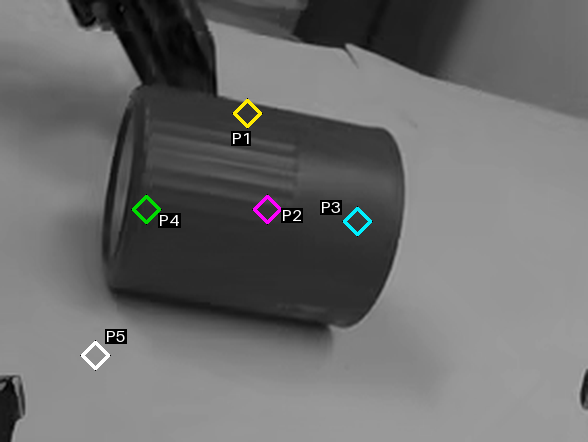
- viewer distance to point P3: 11.7 inches
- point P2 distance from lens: 11.3 inches
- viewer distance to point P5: 10.8 inches
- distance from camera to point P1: 11.8 inches
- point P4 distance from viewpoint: 10.7 inches
